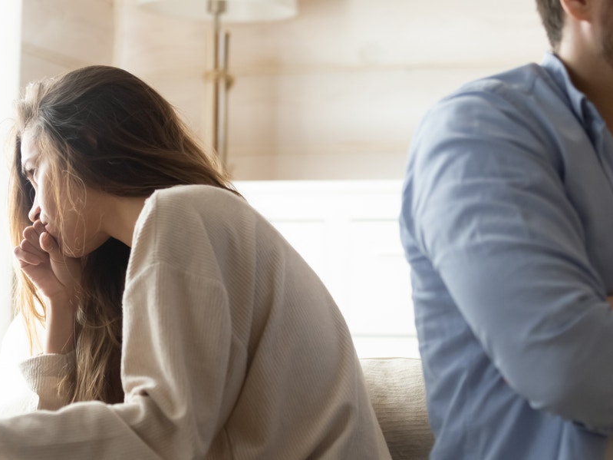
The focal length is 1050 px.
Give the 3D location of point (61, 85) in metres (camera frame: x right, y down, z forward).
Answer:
(-0.36, -0.21, 1.55)

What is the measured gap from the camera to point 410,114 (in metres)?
3.27

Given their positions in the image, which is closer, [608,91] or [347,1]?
[608,91]

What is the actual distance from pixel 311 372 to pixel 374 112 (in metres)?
2.17

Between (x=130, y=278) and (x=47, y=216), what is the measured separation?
1.59 ft

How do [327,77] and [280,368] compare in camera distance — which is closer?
[280,368]

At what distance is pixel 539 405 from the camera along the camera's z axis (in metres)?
1.00

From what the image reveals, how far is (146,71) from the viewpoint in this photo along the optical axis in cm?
355

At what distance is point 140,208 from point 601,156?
0.64 meters

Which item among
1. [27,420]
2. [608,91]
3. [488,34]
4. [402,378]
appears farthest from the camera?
[488,34]

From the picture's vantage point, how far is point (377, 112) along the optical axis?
3.30m

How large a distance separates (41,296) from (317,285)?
661 mm

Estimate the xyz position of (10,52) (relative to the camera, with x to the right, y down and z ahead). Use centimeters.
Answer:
(-79, -48, 287)

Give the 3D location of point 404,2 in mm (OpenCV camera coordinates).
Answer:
(305, -705, 3258)

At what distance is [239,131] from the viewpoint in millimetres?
3470

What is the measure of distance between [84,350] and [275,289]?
50cm

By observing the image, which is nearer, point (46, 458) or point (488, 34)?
point (46, 458)

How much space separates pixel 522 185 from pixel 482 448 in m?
0.29

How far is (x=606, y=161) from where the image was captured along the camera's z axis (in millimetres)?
1134

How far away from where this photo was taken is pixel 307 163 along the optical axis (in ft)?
11.1

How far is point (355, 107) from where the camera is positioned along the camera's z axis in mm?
3327

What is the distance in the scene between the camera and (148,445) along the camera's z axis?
1.06 m

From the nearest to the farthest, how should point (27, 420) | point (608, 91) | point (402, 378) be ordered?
point (27, 420)
point (608, 91)
point (402, 378)
